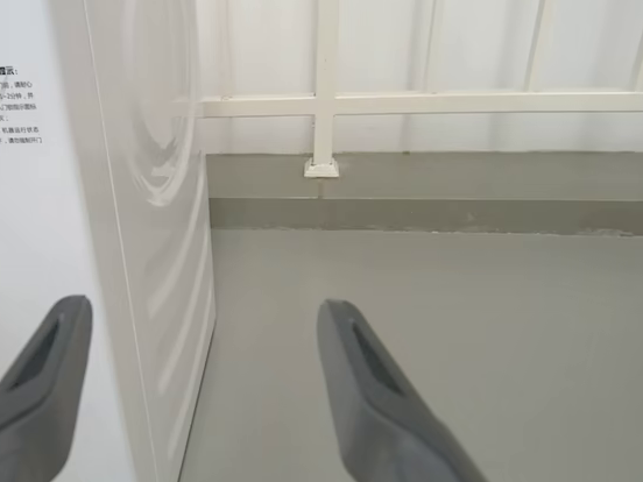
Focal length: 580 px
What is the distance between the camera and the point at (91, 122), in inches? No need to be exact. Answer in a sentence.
The point at (91, 122) sits 13 inches from the camera.
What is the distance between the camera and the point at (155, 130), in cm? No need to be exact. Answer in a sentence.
In camera coordinates, the point at (155, 130) has a depth of 47 centimeters.
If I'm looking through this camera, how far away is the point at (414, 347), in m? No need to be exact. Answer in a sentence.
The range from the camera to the point at (414, 347) is 0.84 meters.
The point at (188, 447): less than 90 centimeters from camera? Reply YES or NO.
YES.
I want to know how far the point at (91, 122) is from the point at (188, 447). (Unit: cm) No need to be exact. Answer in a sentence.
The Euclidean distance from the point at (91, 122) to the point at (188, 447) measures 45 centimeters.
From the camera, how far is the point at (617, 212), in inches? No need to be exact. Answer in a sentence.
The estimated depth of the point at (617, 212) from the camera is 44 inches.
